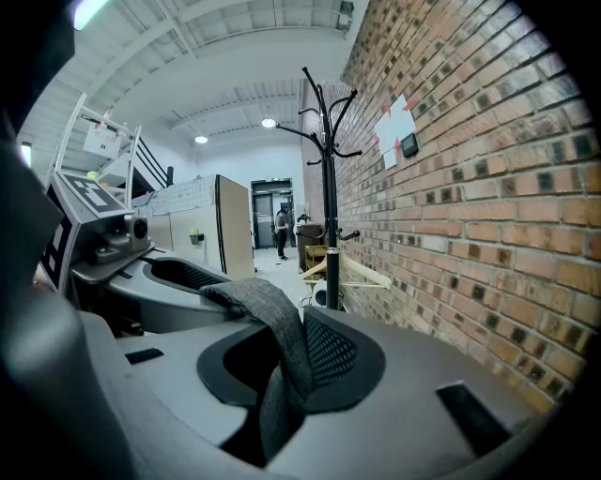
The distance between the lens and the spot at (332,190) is 0.5 m.
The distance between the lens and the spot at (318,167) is 2.4 m.
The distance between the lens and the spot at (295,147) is 4.8 m.
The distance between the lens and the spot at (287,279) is 2.6 m.
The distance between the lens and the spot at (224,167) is 4.8 m.
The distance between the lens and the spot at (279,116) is 4.1 m.
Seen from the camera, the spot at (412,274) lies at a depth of 0.5 m.
